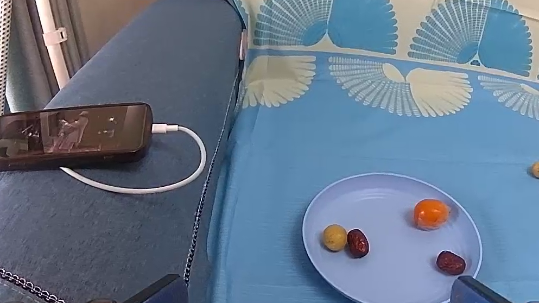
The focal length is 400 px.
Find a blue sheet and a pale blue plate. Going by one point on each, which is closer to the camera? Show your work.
Blue sheet: at (322, 118), depth ≈ 63.5 cm
Pale blue plate: at (397, 278), depth ≈ 40.9 cm
Depths: 40.9 < 63.5
Answer: pale blue plate
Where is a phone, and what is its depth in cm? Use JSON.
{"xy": [83, 136], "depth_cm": 28.9}
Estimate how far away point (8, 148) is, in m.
0.26
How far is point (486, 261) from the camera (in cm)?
43.3
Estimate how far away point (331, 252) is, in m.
0.43
